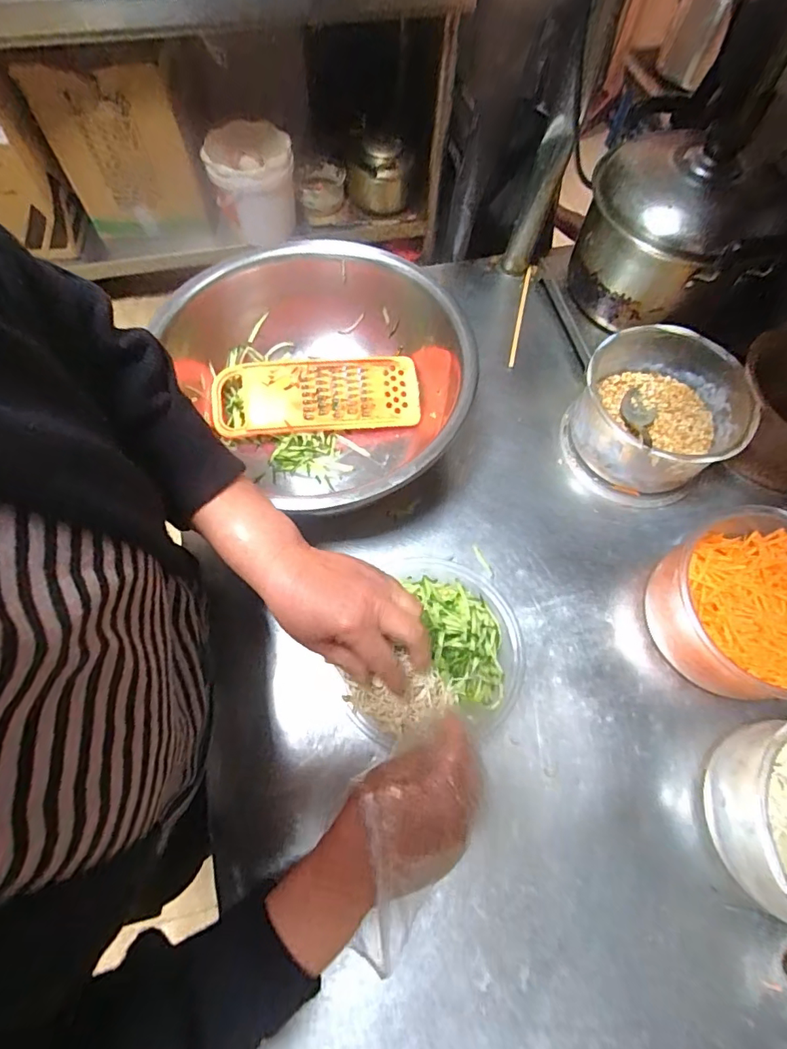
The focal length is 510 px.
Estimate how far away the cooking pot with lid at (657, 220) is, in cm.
58.7
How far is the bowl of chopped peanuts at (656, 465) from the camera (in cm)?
57.2
